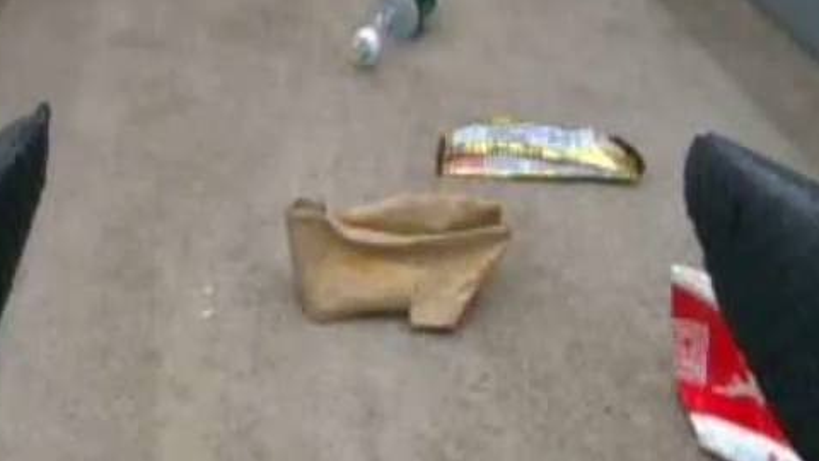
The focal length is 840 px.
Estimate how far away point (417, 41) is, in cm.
111.5
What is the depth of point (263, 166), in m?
0.914
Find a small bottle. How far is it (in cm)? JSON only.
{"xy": [406, 0], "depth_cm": 108.7}
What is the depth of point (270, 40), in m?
1.150
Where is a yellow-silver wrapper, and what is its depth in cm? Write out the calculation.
Pixel: (504, 149)
Endpoints: (440, 145), (642, 158)
Apparent span = √((642 - 440)² + (158 - 145)²) = 202 px
Real span ≈ 20.7 cm
Depth = focal length · real span / apparent span = 840 · 20.7 / 202 = 86.1 cm
